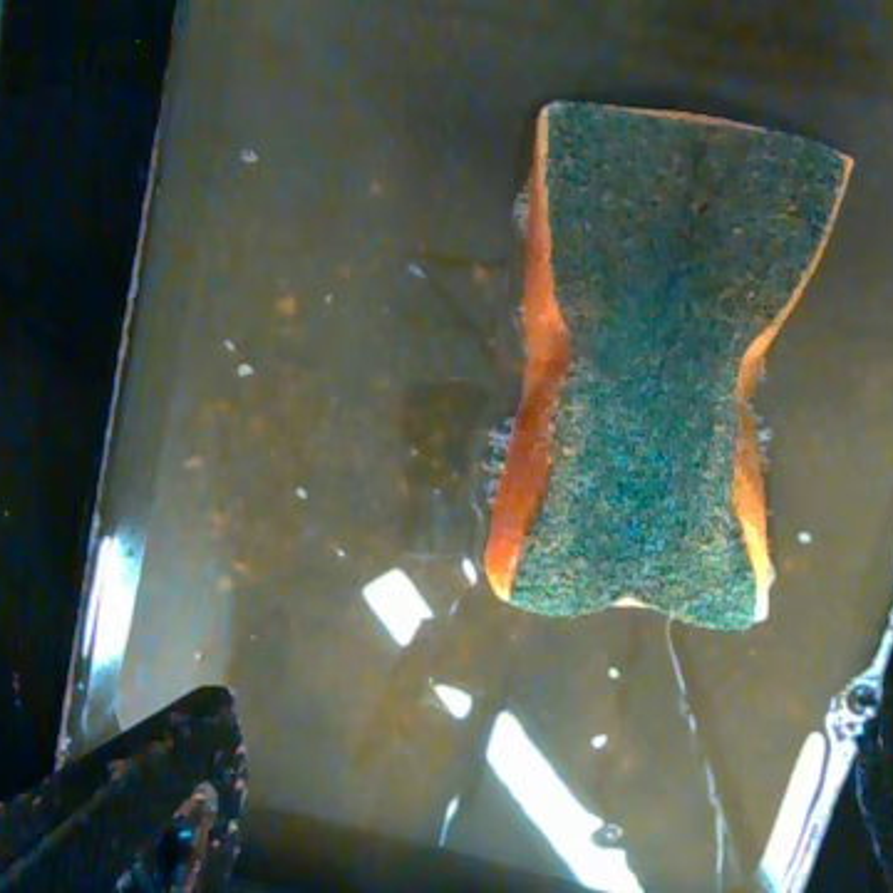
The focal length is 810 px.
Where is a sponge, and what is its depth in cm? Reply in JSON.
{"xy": [683, 202], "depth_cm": 13.1}
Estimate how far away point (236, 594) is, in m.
0.174
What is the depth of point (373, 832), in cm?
18.6
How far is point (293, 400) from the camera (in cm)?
16.6
